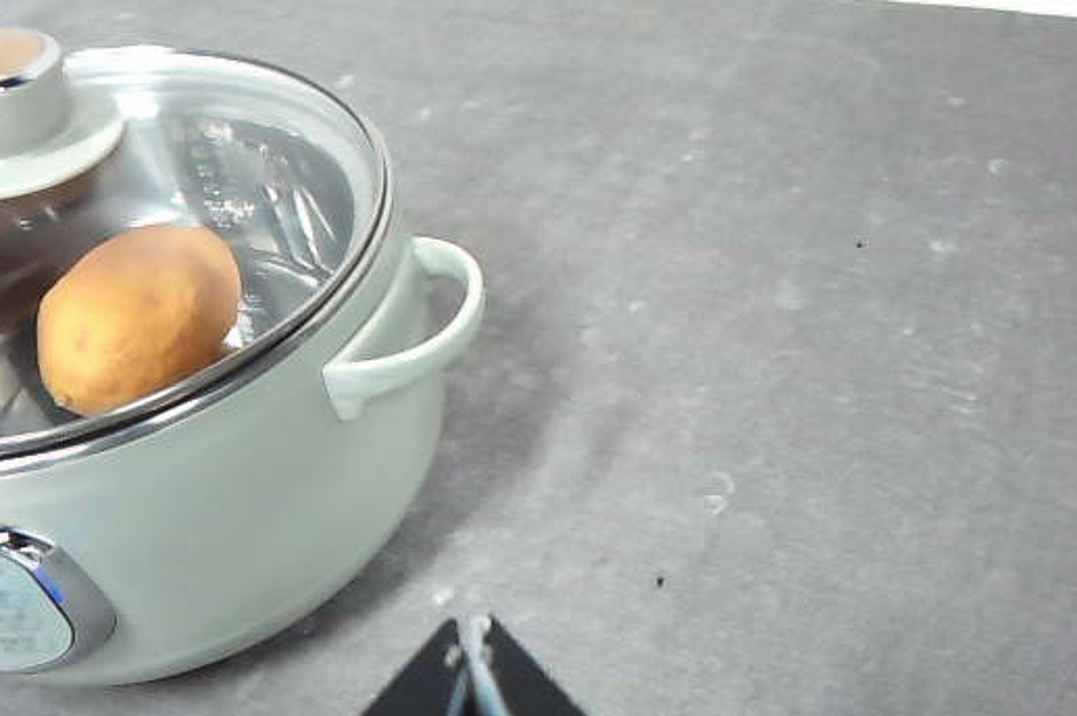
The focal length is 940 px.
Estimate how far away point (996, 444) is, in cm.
39.2
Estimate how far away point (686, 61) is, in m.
0.64
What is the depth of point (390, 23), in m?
0.72
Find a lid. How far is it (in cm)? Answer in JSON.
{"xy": [30, 140], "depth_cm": 29.3}
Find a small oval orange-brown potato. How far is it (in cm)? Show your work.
Location: (142, 313)
Edge pixels: (37, 358), (236, 267)
Size in the image = sqrt((236 - 37)**2 + (358 - 267)**2) = 219 px
Real size ~ 8.6 cm
Distance from the camera = focal length * real size / size in the image = 940 * 8.6 / 219 = 36.9 cm
